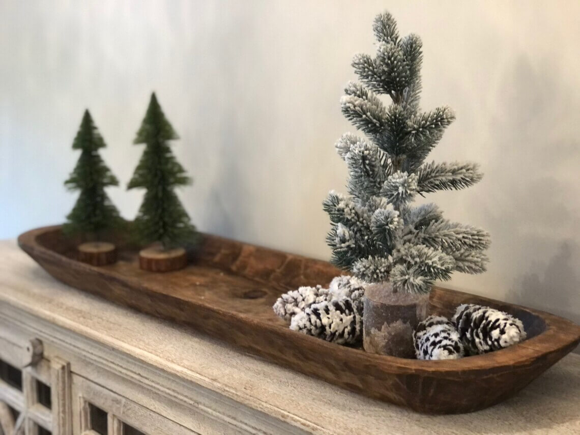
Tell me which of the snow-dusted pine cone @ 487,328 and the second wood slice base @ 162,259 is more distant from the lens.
second wood slice base

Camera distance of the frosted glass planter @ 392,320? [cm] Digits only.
90.4

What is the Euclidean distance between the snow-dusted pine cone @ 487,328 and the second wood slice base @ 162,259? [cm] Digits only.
55.3

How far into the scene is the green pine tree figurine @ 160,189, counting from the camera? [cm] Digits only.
128.7

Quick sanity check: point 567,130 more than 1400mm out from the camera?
Nope.

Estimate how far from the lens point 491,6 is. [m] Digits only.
1.020

